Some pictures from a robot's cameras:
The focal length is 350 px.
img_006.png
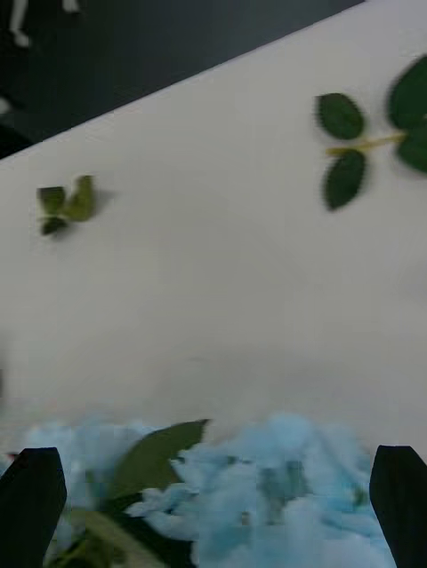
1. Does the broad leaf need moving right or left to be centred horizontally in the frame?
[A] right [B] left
[B]
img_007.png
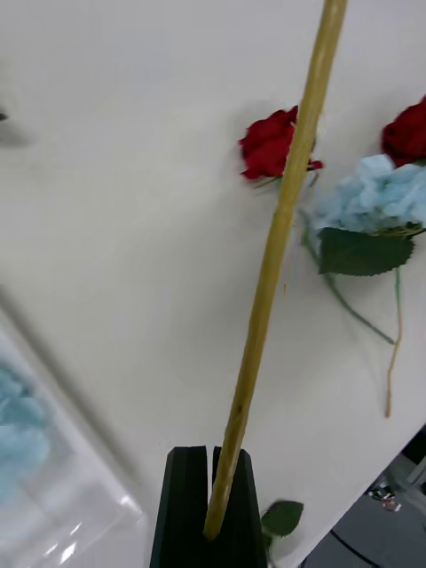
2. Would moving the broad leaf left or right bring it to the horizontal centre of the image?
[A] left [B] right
[A]
